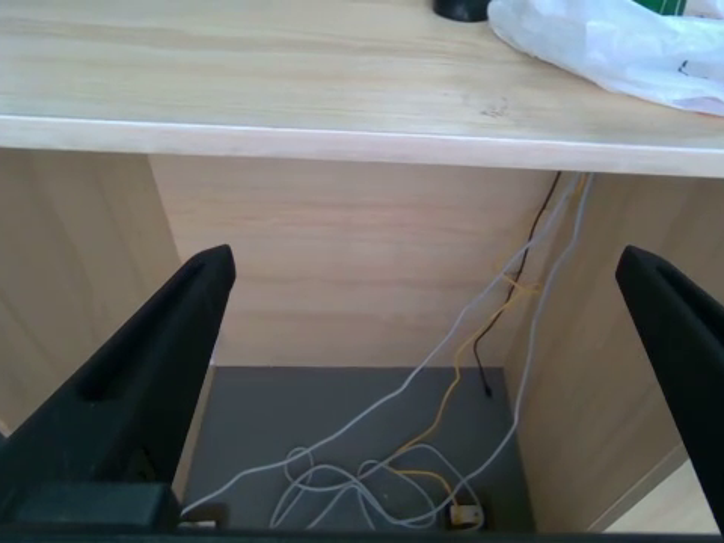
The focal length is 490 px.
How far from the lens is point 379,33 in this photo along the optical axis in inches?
14.57

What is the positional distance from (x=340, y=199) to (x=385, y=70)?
1.837ft

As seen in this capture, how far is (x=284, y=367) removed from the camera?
3.987ft

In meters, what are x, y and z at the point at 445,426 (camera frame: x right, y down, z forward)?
(0.190, 0.358, 1.128)

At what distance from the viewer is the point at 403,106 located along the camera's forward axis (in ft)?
0.96

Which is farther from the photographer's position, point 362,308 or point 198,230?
point 362,308

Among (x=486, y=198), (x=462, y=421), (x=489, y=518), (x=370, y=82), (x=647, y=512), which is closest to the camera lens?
(x=370, y=82)

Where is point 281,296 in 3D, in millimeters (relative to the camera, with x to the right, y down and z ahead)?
(-171, 55, 1059)

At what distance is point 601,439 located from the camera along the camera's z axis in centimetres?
75.7

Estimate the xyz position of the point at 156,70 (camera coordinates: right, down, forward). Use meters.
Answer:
(-0.125, -0.122, 0.312)

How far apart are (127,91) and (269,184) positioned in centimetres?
57.2

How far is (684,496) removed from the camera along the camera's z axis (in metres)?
0.65

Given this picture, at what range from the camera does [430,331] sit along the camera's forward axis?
1.13m

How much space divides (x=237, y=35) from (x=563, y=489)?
2.934ft

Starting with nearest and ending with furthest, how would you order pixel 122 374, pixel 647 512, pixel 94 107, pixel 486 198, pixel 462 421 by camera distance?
pixel 122 374, pixel 94 107, pixel 647 512, pixel 486 198, pixel 462 421

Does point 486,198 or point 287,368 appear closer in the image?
point 486,198

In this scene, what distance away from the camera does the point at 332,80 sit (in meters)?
0.31

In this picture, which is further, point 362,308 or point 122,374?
point 362,308

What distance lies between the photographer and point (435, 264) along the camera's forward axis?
0.99 metres

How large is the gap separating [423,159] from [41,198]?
488 millimetres

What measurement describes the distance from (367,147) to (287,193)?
61.9 cm

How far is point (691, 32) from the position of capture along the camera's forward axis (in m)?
0.27

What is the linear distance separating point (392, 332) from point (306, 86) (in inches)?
34.54
